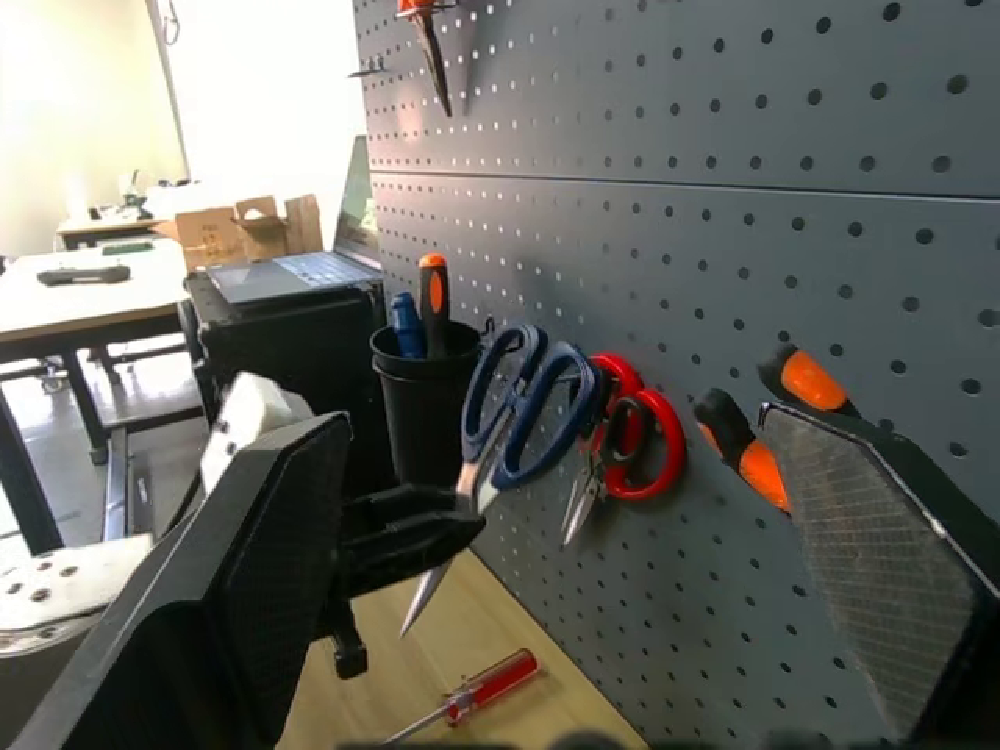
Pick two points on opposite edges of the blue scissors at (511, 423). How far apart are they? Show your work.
Actual size ≈ 9.5 cm
Edge pixels: (461, 497), (567, 344)
Size in the image = √((567 − 461)² + (497 − 344)²) = 186 px
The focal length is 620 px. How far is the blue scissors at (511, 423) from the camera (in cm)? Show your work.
Distance = focal length × actual size ÷ size in the image = 620 × 9.5 ÷ 186 = 31.7 cm
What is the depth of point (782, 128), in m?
0.242
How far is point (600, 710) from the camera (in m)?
0.465
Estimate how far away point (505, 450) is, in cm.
30.1
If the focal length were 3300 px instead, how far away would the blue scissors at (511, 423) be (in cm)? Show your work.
Distance = focal length × actual size ÷ size in the image = 3300 × 9.5 ÷ 186 = 168.5 cm
